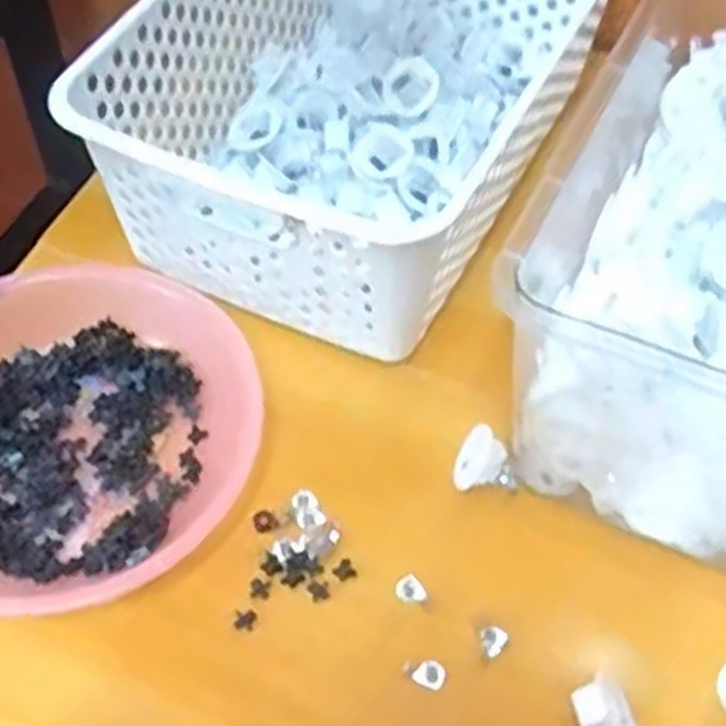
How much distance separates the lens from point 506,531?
17.33 inches

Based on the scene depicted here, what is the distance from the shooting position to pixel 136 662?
0.405m

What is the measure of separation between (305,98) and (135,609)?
0.326m

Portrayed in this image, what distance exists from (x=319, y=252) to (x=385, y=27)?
10.01 inches

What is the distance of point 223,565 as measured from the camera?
429 mm

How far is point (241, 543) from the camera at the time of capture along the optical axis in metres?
0.435

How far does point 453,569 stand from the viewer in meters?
0.430

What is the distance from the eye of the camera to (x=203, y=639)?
16.13 inches

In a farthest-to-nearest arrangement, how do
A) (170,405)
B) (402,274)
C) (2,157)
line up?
(2,157)
(170,405)
(402,274)

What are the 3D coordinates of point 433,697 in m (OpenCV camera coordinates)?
(0.030, 0.143, 0.393)

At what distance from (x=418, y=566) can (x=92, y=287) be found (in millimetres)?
227

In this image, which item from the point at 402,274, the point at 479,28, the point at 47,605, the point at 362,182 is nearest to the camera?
the point at 47,605

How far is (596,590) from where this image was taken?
0.422 meters

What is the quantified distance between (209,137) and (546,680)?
0.368 m

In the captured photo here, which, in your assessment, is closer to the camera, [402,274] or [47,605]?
[47,605]

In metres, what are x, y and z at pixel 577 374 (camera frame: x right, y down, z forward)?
(0.088, 0.005, 0.391)

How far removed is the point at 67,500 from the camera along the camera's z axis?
445 mm

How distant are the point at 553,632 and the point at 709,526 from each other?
3.22 inches

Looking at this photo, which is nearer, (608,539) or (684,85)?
(608,539)

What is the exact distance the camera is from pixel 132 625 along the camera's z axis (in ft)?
1.357

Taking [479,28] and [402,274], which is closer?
[402,274]

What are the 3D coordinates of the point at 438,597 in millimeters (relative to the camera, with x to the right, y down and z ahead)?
(35, 107, 421)

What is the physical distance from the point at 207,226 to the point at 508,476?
19.2 cm
